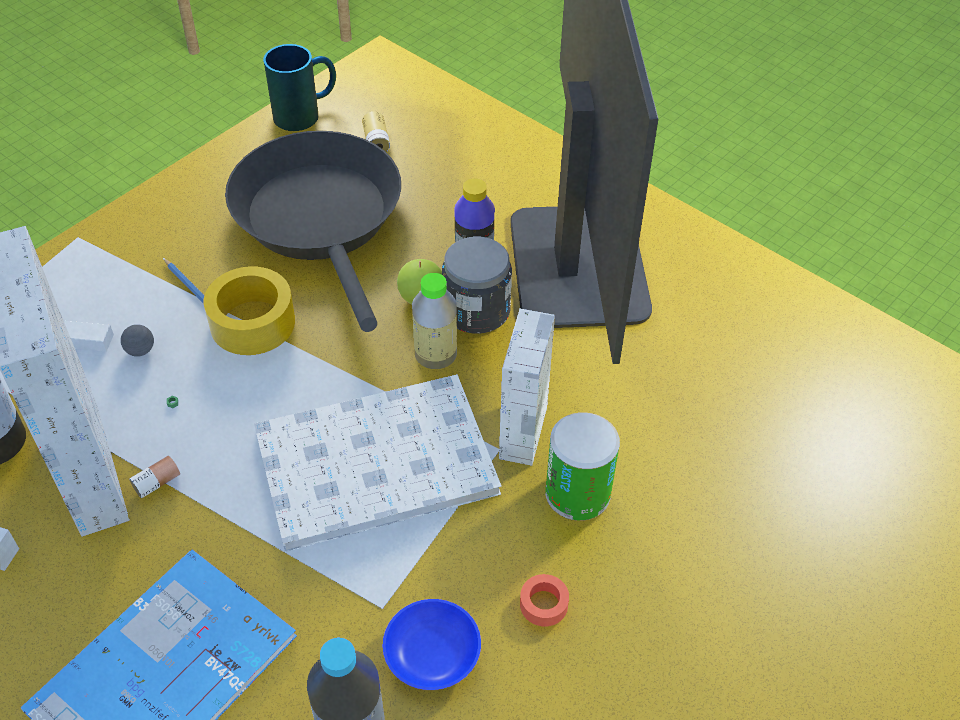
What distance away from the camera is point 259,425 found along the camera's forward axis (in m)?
1.348

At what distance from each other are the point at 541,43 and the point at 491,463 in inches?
72.94

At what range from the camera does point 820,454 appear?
135.2 centimetres

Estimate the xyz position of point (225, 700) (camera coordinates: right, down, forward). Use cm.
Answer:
(-25.1, 33.6, 113.9)

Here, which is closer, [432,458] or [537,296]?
[432,458]

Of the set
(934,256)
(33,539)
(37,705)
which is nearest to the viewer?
(37,705)

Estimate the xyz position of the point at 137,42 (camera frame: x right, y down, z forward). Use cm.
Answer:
(-86.3, -80.0, 290.7)

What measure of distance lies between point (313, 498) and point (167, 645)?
0.720 feet

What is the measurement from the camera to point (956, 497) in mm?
1315

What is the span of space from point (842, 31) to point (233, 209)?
1996 millimetres

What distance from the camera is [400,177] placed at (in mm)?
1590

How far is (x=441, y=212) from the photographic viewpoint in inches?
63.44

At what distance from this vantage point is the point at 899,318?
91.62 inches

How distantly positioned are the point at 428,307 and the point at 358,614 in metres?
0.365

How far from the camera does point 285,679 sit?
1167 mm

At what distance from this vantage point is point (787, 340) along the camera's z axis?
146.5 centimetres

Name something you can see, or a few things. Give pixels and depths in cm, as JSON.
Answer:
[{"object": "pan", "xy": [316, 200], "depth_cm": 161.9}, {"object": "jar", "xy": [479, 283], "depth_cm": 139.5}]

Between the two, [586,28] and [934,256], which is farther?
[934,256]
